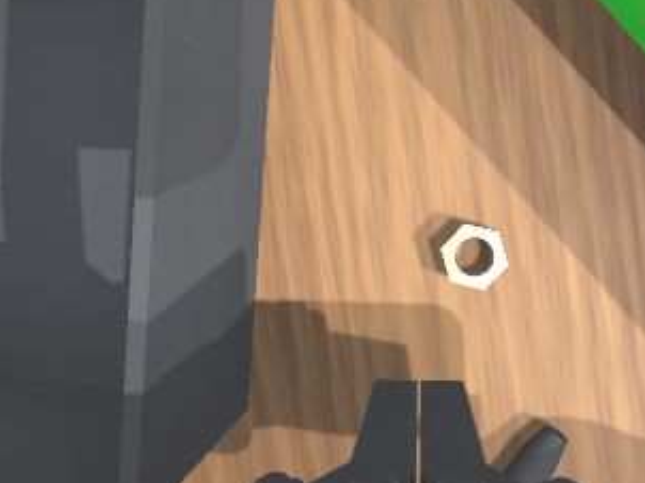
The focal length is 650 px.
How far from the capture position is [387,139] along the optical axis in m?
0.145

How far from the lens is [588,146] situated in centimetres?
13.7

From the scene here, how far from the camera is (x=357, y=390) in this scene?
15.1cm

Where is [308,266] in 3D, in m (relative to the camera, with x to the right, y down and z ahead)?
(-0.003, 0.006, 0.151)

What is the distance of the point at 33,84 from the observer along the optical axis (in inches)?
6.15

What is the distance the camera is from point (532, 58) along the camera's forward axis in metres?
0.138

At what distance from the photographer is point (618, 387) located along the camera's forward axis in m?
0.140

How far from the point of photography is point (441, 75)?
0.142 m

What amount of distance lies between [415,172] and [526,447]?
0.065 m

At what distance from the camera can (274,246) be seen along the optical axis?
0.152 meters

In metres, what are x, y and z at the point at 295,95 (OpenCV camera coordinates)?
(-0.006, -0.033, 0.148)

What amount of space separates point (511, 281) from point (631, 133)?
0.042 meters
